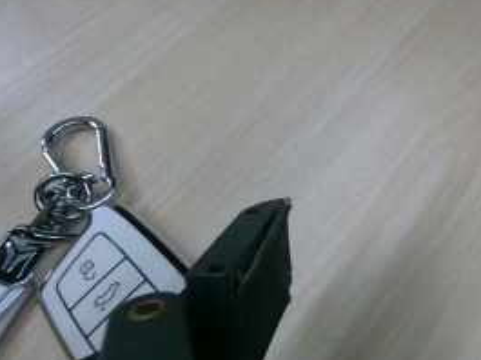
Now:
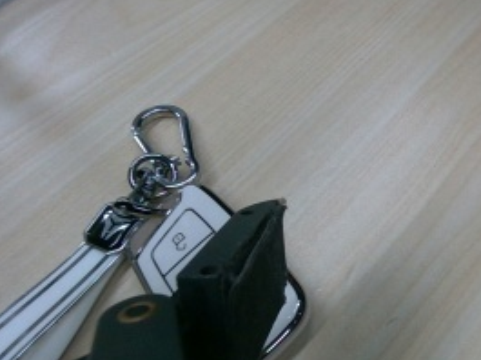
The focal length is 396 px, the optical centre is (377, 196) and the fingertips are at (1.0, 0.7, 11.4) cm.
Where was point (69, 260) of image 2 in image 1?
out of view
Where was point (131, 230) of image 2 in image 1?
[38, 258]
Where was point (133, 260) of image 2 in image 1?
[38, 293]
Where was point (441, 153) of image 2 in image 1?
[385, 155]
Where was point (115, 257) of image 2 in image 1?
[20, 290]
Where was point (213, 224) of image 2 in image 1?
[126, 249]
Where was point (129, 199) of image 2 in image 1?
[31, 226]
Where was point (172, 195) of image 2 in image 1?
[83, 218]
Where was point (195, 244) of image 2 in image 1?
[105, 272]
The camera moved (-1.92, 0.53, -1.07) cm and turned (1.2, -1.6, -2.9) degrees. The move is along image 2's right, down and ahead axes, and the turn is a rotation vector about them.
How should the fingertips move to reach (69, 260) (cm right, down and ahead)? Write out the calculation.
In image 1: out of view, so can't triangulate
Estimated depth ≈ 13.2 cm
Right of the camera = (x - centre x) · depth / focal length = (69 - 377) · 13.2 / 396 = -10.3 cm
Down from the camera = (y - centre y) · depth / focal length = (260 - 196) · 13.2 / 396 = 2.1 cm
Offset = (right, down, depth) - fingertips = (-10.3, 2.1, 13.2) - (1.0, 0.7, 11.4) = (-11.3, 1.4, 1.8) cm
Between the fingers? no
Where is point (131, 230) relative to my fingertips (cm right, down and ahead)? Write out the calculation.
In image 1: (38, 258)
Lens distortion: small
With the camera's turn undone = (38, 258) rotated by (-1.2, 1.6, 2.9) degrees = (53, 248)
Parallax in x = 53 - 131 = -78 px
Pixels from centre = 53 - 377 = -324 px
Depth = (focal length · move right - pixels from centre · move ahead) / parallax = (396 · (-1.92) - (-324) · (-1.07)) / (-78) = (-760.32 - 346.68) / (-78) = -1107 / (-78) = 14.2 cm
Right of the camera = (x - centre x) · depth / focal length = (131 - 377) · 14.2 / 396 = -8.8 cm
Down from the camera = (y - centre y) · depth / focal length = (230 - 196) · 14.2 / 396 = 1.2 cm
Offset = (right, down, depth) - fingertips = (-8.8, 1.2, 14.2) - (1.0, 0.7, 11.4) = (-9.8, 0.5, 2.8) cm
Between the fingers? no
